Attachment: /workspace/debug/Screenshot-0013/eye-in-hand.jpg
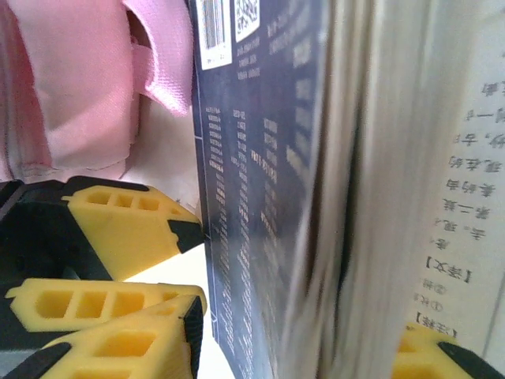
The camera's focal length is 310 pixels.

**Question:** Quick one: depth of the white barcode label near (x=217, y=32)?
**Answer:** 10.4 cm.

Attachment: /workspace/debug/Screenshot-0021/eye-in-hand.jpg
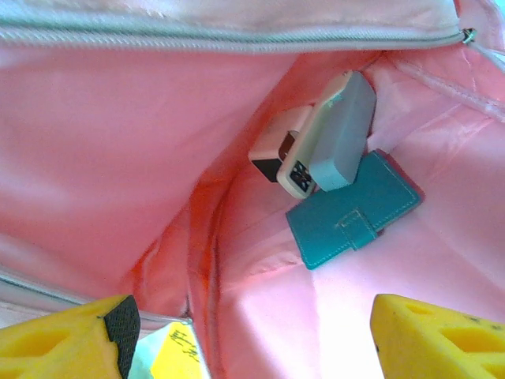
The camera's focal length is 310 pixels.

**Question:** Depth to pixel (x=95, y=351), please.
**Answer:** 7.5 cm.

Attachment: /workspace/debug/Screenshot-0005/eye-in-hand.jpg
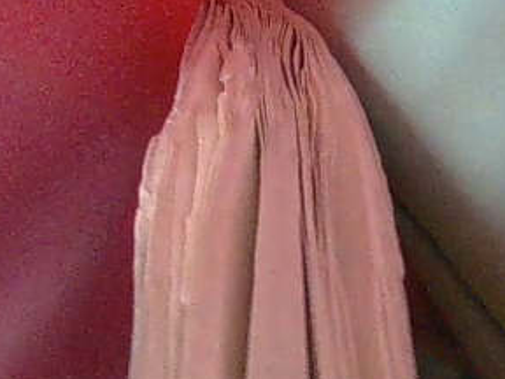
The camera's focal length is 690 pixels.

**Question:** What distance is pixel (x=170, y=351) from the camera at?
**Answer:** 6.7 cm.

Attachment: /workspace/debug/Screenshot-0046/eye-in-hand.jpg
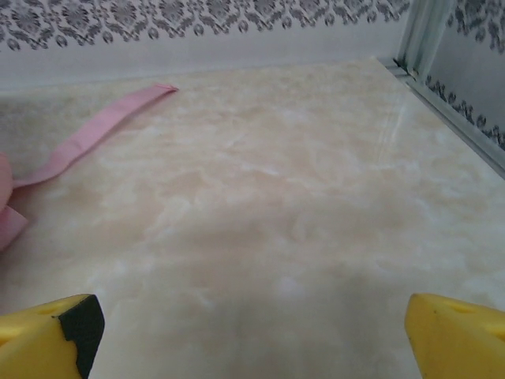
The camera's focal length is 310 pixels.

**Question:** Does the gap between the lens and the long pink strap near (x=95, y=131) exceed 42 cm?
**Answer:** No.

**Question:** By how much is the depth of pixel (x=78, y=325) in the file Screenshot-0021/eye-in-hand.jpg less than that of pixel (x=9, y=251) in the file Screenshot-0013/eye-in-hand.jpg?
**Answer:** 5.6 cm.

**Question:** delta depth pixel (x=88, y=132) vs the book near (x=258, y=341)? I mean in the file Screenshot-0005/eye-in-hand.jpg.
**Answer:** 5.8 cm.

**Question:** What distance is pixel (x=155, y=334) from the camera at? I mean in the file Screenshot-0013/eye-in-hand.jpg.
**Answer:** 6.9 cm.

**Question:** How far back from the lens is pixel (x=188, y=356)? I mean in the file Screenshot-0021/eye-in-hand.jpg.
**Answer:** 36.8 cm.

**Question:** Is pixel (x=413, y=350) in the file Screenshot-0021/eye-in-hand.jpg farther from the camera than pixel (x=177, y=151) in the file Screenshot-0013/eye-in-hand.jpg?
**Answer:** No.

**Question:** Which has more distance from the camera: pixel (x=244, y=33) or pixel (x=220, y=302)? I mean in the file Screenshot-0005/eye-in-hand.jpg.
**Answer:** Pixel (x=244, y=33).

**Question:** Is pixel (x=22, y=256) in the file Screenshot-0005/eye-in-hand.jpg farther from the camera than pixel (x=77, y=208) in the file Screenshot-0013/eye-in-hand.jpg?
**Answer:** No.

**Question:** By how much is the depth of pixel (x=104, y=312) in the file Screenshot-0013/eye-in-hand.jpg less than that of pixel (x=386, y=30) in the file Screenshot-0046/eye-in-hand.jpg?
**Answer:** 33.6 cm.

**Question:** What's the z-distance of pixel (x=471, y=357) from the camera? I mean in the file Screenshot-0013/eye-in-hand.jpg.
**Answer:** 5.8 cm.

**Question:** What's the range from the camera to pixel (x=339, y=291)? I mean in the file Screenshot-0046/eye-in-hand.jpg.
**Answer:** 18.1 cm.

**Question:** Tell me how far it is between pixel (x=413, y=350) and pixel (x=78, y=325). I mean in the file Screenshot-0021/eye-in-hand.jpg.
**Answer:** 8.1 cm.

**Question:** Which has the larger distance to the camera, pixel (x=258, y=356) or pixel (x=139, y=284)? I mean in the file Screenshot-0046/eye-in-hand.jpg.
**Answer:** Pixel (x=139, y=284).

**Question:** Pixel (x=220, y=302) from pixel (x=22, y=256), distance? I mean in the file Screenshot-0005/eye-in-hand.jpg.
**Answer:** 6.0 cm.

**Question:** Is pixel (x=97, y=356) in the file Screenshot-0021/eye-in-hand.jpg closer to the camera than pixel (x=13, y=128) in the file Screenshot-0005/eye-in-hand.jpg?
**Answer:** Yes.

